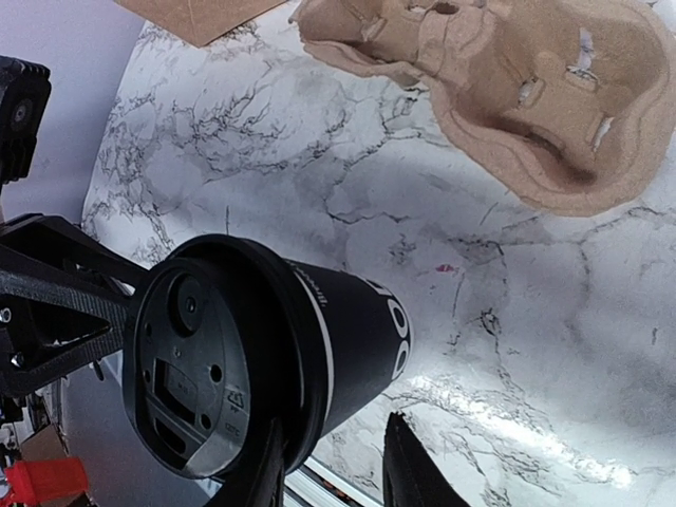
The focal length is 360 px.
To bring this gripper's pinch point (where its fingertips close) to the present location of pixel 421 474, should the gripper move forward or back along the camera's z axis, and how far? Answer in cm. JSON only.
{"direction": "back", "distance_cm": 2.9}

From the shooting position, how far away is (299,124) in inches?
9.78

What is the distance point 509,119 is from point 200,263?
160 millimetres

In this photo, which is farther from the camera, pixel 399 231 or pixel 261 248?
pixel 399 231

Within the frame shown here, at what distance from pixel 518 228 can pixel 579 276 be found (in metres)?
0.038

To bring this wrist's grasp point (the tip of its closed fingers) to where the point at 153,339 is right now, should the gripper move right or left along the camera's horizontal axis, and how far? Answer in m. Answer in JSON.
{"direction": "left", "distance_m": 0.060}

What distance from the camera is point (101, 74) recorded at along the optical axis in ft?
1.641

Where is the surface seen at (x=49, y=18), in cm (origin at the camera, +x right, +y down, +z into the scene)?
(-46.2, -38.2, 39.1)

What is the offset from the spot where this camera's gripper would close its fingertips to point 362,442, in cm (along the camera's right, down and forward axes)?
(1.9, 6.2, 10.3)

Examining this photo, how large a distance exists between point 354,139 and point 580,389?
0.618ft

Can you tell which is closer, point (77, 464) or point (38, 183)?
point (38, 183)

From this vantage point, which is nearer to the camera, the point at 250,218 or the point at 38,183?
the point at 250,218

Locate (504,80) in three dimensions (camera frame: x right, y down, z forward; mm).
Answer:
(85, -82, 150)

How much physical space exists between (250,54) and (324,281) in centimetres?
26.7

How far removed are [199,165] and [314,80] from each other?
138mm

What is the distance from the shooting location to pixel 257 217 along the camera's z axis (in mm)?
263

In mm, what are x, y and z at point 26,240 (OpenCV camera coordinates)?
(-148, -5, 136)

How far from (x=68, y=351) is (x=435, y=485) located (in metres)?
0.140

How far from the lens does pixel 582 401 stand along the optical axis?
0.433 ft

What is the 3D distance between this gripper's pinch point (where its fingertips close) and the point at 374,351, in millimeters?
35

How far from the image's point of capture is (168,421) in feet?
0.346

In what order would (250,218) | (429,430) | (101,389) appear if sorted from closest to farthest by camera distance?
(429,430) < (250,218) < (101,389)

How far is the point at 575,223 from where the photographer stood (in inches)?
5.66

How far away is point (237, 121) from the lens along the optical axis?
0.290 m

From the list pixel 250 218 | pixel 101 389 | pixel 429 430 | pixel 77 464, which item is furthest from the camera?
pixel 77 464

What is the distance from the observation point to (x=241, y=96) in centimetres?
29.2

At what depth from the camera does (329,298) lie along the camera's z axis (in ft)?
0.354
